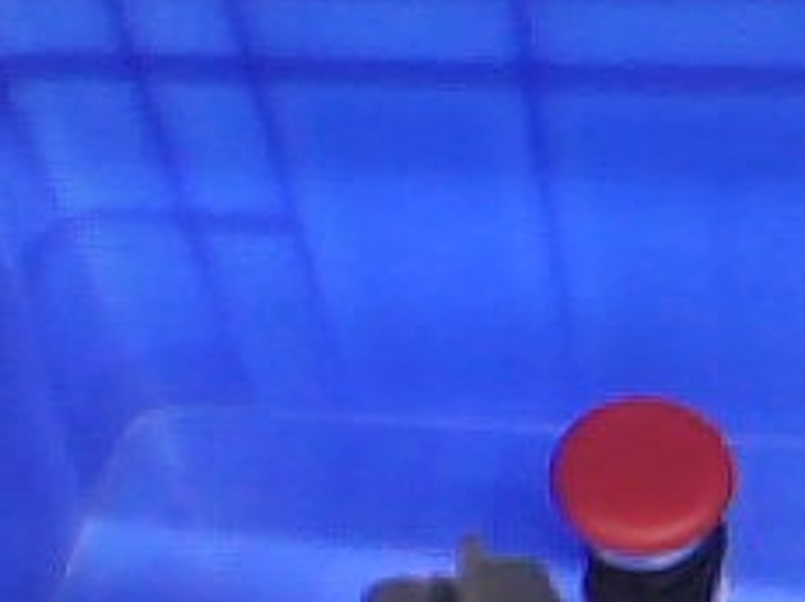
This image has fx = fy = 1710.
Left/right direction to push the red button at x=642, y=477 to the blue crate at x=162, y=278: left.
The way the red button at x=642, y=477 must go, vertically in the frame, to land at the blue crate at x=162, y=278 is up.
